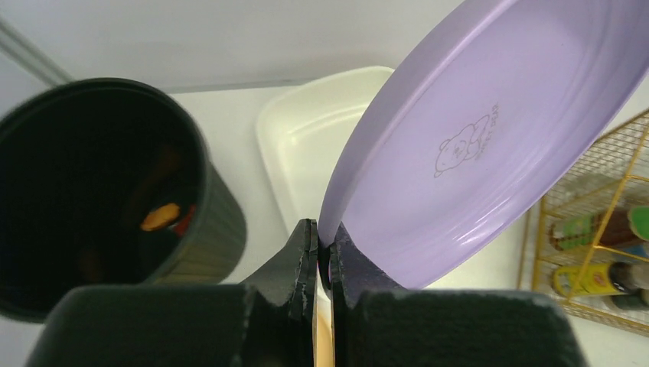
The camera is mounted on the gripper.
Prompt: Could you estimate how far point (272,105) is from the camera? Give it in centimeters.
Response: Depth: 55.4 centimeters.

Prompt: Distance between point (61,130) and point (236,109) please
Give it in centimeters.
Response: About 30.8 centimeters, straight-line.

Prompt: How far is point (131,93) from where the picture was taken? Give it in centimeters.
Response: It's about 37.1 centimeters away.

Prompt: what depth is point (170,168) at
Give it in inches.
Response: It's 20.4 inches away.

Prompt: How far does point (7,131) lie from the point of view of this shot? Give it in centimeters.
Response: The depth is 34.1 centimeters.

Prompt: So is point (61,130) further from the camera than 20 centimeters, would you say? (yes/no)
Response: Yes

